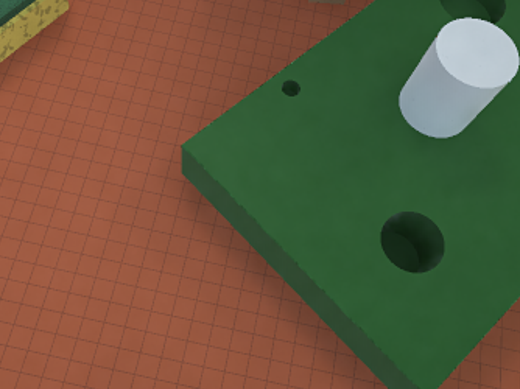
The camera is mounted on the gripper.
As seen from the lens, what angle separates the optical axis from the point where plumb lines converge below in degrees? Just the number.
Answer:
26
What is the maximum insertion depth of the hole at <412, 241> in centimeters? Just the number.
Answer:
2.4
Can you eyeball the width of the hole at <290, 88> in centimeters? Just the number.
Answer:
0.8
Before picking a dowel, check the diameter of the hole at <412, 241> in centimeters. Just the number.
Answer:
2.6
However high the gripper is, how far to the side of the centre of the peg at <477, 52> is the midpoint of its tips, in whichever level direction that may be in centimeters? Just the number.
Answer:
18.4
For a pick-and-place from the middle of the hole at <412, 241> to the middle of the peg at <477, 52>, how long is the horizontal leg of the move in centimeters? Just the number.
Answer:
6.7
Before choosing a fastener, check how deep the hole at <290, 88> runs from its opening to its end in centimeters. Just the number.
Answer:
0.7
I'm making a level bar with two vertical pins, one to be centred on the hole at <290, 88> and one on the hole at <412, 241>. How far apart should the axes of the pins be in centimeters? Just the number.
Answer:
8.4
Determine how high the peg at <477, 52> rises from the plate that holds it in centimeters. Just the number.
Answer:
3.5
